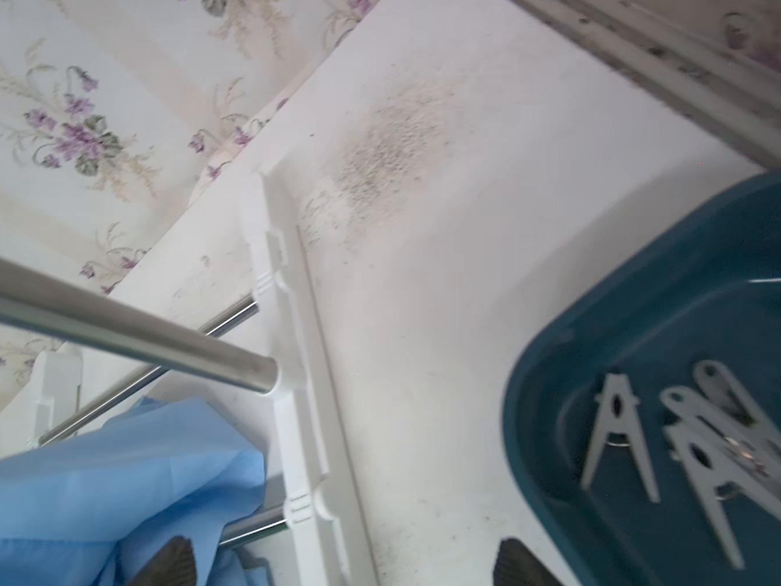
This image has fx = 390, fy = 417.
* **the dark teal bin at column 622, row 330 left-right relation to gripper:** right
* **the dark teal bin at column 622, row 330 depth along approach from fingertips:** 11.6 cm
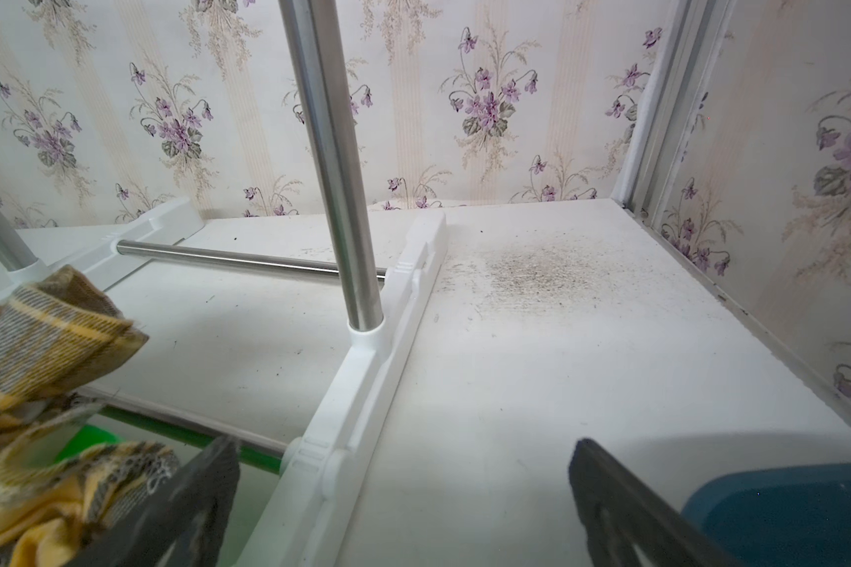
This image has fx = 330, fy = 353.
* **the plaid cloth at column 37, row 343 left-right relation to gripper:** left
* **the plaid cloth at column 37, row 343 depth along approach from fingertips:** 3.2 cm
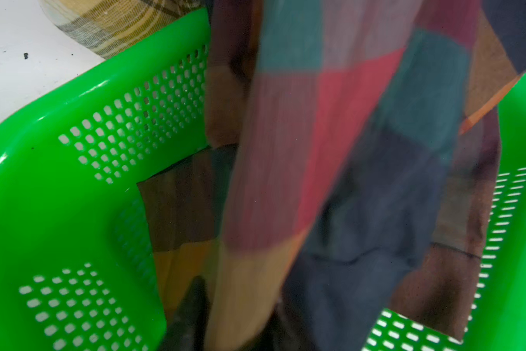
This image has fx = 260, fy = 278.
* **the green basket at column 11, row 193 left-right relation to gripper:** left
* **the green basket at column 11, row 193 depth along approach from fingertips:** 4.5 cm
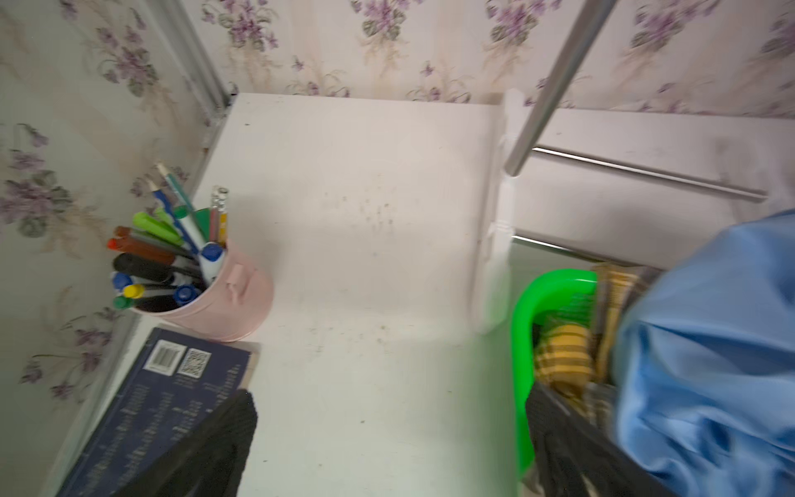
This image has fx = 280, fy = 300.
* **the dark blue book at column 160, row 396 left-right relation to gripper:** left
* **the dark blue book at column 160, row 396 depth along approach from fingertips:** 12.9 cm
